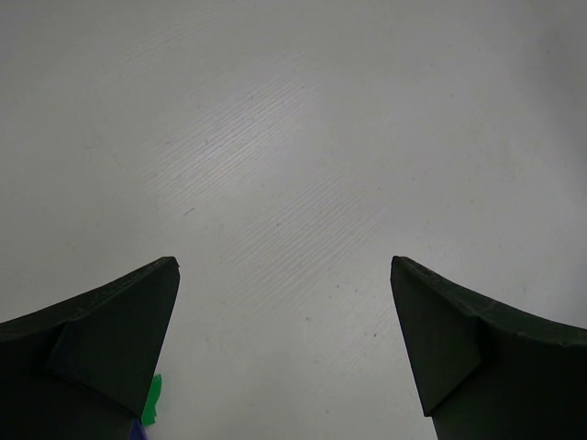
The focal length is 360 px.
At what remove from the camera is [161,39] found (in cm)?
33.6

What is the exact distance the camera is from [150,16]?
0.336 metres

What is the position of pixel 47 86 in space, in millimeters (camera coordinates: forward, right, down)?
(301, -211, -118)

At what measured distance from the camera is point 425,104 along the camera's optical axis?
417 millimetres

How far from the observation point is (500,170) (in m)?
0.438

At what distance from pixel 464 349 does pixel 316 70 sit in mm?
354

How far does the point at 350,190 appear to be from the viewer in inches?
14.69

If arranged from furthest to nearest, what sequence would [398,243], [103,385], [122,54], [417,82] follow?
[417,82] > [398,243] > [122,54] > [103,385]

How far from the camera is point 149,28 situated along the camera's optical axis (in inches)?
13.14

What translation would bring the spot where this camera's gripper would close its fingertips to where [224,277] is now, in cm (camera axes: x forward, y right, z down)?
(17.4, -5.9, 3.1)

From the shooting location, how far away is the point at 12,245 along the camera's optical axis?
0.278 m

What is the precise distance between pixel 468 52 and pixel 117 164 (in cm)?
43.1

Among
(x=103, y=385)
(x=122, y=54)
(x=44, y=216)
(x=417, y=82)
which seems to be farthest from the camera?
(x=417, y=82)

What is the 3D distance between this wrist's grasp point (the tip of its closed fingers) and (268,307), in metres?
0.192

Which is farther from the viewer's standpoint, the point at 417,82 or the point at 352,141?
the point at 417,82

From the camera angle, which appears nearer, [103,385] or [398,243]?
[103,385]

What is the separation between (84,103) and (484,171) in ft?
1.414

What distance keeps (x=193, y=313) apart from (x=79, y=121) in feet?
0.632

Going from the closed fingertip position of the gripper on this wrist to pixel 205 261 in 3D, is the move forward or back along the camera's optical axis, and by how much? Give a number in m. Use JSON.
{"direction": "forward", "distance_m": 0.171}

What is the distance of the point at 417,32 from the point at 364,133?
0.517 feet

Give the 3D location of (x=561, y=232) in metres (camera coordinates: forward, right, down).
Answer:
(0.456, 0.342, 0.009)

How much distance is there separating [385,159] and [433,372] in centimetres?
31.3

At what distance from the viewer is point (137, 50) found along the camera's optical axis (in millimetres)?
327

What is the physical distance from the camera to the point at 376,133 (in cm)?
39.2

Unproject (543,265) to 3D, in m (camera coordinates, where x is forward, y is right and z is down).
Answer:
(0.440, 0.306, 0.050)

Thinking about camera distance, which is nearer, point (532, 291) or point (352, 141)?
point (352, 141)

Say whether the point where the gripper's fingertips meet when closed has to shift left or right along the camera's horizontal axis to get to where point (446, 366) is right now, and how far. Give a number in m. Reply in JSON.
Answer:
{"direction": "right", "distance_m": 0.046}
